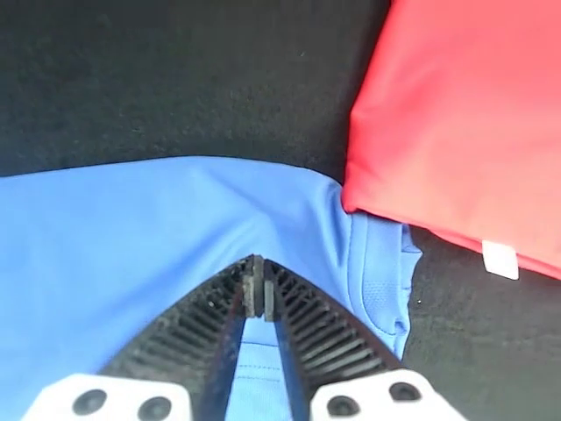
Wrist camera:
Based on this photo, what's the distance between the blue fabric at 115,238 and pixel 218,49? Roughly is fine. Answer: 109 mm
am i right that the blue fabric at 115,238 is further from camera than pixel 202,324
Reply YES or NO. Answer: YES
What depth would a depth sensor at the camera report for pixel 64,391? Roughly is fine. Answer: 75 mm
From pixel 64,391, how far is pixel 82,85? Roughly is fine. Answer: 173 mm
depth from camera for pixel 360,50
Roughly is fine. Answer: 200 mm
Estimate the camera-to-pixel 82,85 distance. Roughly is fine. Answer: 206 mm
